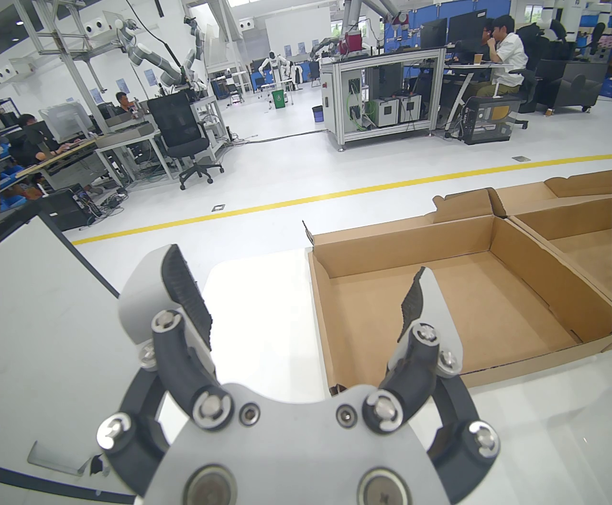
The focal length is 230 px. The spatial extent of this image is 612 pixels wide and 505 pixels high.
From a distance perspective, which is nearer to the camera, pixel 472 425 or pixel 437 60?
pixel 472 425

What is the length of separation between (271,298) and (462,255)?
0.34 m

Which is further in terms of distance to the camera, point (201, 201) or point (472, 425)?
point (201, 201)

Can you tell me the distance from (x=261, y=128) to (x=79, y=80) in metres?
2.89

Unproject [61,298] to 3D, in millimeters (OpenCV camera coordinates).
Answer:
(-440, 79, 396)

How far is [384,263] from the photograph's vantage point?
0.40 meters

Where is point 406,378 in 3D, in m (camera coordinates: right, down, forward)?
(0.033, 0.037, 0.068)

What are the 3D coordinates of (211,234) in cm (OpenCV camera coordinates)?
(-76.9, -19.2, 201.9)

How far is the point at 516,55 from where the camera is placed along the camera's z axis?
2.21 meters

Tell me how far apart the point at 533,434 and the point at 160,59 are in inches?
166.30

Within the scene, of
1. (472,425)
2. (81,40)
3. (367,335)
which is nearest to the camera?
(472,425)

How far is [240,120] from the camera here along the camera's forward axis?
523.7cm

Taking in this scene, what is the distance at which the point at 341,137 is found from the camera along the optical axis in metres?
2.95

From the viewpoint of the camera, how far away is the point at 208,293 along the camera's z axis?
443 mm

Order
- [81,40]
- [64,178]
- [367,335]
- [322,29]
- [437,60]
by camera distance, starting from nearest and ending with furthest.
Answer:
[367,335]
[437,60]
[64,178]
[81,40]
[322,29]

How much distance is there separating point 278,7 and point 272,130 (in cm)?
292.4

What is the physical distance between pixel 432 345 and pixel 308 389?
25.7 centimetres

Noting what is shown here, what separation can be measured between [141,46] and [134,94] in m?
1.73

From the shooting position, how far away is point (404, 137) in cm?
298.9

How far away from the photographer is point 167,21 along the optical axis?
11.286ft

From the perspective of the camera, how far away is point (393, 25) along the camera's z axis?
2747 mm

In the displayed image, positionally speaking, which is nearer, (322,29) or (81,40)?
(81,40)

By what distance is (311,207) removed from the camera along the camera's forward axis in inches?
81.42
